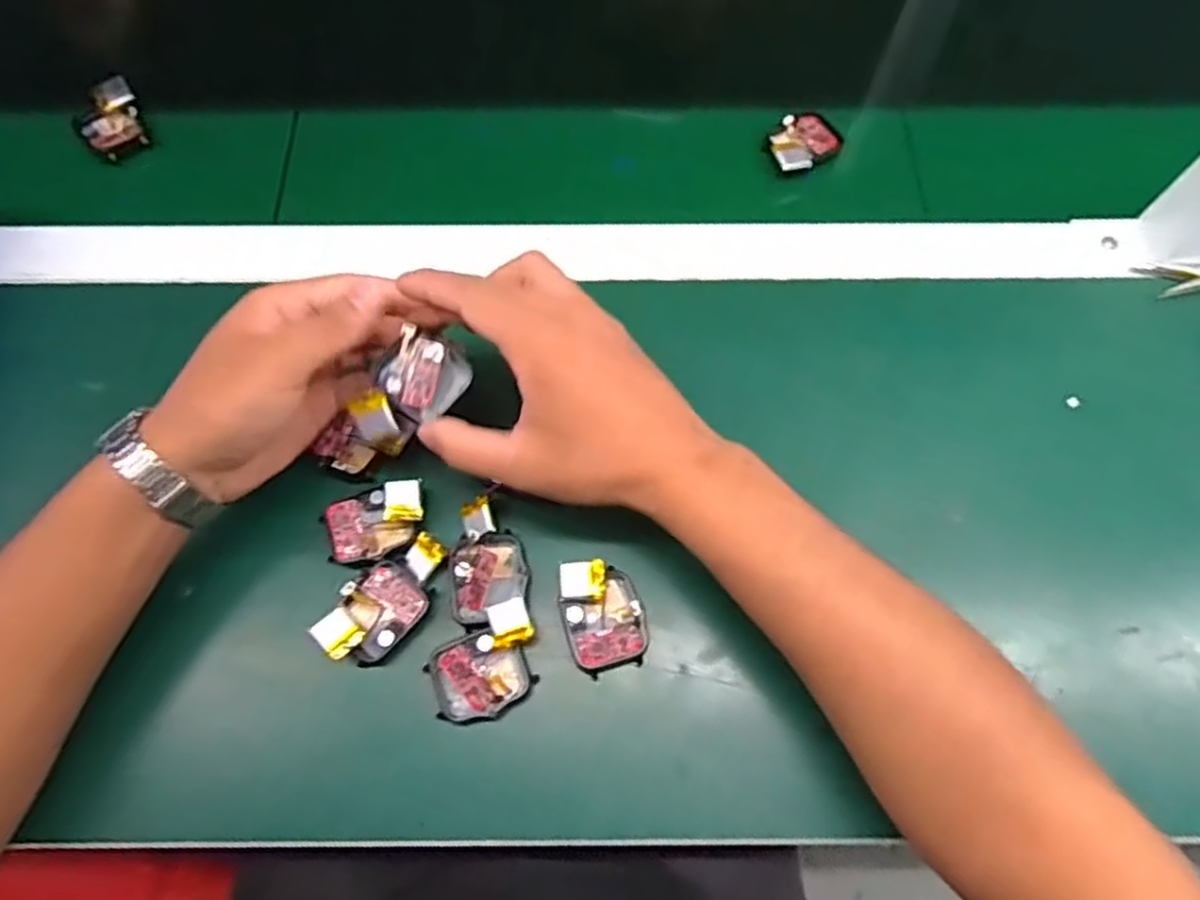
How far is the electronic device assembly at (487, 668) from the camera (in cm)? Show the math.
Endpoints: (490, 606), (489, 719)
Real span: about 5.3 cm
Apparent span = sqrt((490 - 489)^2 + (719 - 606)^2) = 113 px
Focal length: about 730 px
Distance = focal length * real span / apparent span = 730 * 5.3 / 113 = 34.2 cm
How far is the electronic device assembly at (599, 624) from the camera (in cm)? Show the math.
Endpoints: (594, 558), (594, 675)
Real span: about 5.6 cm
Apparent span = 675 - 558 = 117 px
Distance = focal length * real span / apparent span = 730 * 5.6 / 117 = 34.9 cm
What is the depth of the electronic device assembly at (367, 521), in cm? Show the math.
Endpoints: (327, 533), (424, 511)
Real span: about 5.0 cm
Apparent span = sqrt((424 - 327)^2 + (533 - 511)^2) = 99 px
Distance = focal length * real span / apparent span = 730 * 5.0 / 99 = 36.9 cm
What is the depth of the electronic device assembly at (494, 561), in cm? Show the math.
Endpoints: (477, 497), (487, 622)
Real span: about 6.2 cm
Apparent span = sqrt((487 - 477)^2 + (622 - 497)^2) = 125 px
Distance = focal length * real span / apparent span = 730 * 6.2 / 125 = 36.2 cm
